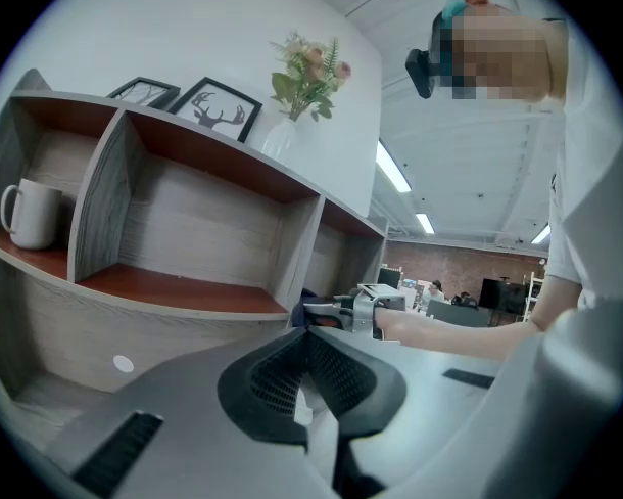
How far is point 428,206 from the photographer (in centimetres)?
294.1

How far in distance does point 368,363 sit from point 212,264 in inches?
12.03

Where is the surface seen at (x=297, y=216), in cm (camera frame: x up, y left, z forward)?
(6.4, 2.7, 29.3)

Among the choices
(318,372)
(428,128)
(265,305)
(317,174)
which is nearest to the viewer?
(318,372)

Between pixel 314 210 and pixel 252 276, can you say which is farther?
pixel 252 276

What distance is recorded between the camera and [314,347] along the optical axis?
0.095 m

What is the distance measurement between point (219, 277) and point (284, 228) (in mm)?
170

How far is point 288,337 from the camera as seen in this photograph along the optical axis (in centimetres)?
9.3

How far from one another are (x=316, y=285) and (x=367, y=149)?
57.6 centimetres

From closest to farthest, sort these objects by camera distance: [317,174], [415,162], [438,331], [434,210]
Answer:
[438,331] < [317,174] < [415,162] < [434,210]

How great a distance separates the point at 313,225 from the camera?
9.96 inches

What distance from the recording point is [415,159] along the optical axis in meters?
1.890

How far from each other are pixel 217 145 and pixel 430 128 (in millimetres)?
2342

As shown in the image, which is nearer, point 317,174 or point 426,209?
point 317,174

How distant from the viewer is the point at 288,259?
28.5 cm

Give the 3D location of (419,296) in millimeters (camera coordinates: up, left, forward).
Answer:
(-787, -1824, 2260)

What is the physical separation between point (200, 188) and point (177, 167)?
62 mm

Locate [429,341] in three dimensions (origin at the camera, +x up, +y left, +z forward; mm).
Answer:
(-122, -158, 160)

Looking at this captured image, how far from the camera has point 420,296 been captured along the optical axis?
230.2 cm

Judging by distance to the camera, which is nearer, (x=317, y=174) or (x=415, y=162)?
(x=317, y=174)

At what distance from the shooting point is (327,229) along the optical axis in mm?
449

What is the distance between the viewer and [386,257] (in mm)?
5300

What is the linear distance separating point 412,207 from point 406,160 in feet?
5.323
